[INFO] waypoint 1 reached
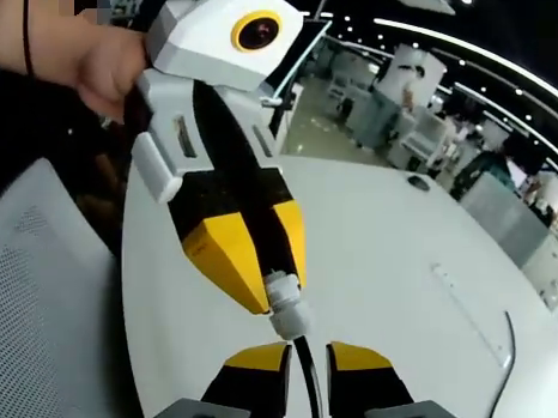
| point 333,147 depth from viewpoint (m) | 3.19 |
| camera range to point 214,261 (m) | 0.10 |
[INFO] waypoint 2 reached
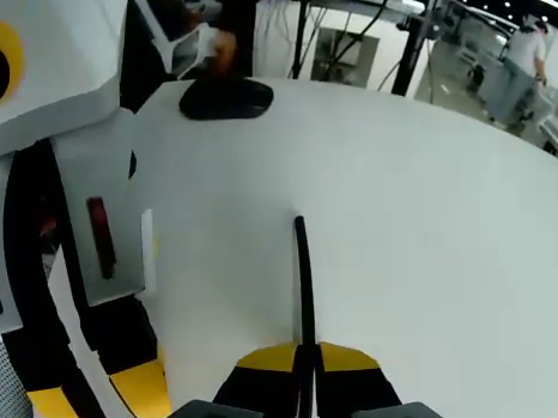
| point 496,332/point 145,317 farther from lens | point 496,332 |
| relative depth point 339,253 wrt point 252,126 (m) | -0.08 |
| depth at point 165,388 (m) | 0.07 |
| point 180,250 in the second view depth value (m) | 0.15 |
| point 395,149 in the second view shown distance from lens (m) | 0.23 |
